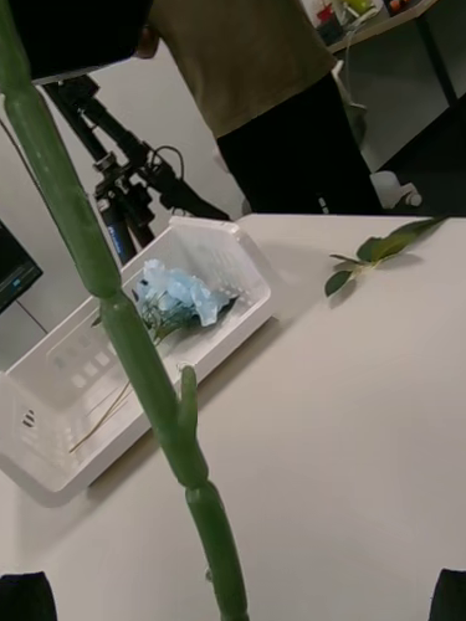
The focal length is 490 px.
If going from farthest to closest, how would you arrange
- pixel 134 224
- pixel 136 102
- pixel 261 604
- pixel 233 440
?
pixel 136 102 > pixel 134 224 > pixel 233 440 > pixel 261 604

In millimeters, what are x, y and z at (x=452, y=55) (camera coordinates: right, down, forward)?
(1081, -1253, 2478)

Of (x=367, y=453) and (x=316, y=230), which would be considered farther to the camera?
(x=316, y=230)

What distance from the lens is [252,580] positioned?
0.327 m

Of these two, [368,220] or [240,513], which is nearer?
[240,513]

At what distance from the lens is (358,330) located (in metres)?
0.474

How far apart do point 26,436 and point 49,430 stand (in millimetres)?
80

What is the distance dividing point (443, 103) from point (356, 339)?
255.4 cm

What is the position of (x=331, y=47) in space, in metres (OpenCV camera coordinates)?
(0.402, -1.074, 2.068)

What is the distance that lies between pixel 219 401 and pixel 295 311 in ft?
0.458

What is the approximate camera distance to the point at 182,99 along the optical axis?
83.57 inches

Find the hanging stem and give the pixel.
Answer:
[126,332]

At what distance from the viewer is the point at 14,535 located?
1.862 ft

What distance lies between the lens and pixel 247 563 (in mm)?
340

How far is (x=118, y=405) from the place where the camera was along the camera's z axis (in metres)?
0.645

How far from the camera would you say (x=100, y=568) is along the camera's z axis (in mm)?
430

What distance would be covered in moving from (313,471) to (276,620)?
111 mm

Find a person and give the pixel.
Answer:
[250, 58]

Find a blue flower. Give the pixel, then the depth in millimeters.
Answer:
(182, 301), 637 millimeters

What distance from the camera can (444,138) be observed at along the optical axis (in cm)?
248.1
